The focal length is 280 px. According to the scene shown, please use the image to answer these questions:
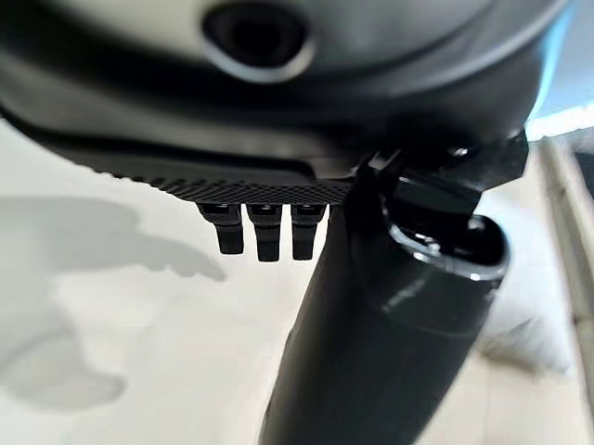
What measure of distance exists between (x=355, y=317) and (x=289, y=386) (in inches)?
1.62

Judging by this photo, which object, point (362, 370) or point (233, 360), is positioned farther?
point (233, 360)

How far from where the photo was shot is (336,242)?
68 millimetres

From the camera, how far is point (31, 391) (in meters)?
0.16

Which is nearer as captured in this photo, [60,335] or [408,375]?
[408,375]

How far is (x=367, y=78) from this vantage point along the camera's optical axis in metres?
0.04

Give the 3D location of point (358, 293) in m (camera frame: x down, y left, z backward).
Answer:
(0.013, -0.010, -0.060)

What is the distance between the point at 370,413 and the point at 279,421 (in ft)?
0.12

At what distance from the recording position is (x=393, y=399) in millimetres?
66

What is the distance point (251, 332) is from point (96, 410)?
115 mm

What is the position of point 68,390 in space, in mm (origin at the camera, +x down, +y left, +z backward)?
(97, 148, -171)

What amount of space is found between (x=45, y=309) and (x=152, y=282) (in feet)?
0.19

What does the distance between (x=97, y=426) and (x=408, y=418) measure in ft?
0.69

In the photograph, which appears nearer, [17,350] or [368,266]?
[368,266]

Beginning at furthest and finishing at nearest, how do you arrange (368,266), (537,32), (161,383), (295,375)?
(161,383)
(295,375)
(368,266)
(537,32)

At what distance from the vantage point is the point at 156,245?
0.21 meters

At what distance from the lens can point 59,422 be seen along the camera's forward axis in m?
0.17

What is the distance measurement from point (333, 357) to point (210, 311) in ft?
0.62

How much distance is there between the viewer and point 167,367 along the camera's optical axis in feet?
0.69

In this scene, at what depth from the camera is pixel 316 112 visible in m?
0.05

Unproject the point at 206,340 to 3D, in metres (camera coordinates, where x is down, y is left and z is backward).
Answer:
(0.087, 0.084, -0.229)

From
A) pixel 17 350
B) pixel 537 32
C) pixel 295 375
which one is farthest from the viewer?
pixel 17 350

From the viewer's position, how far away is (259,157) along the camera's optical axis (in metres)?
0.06
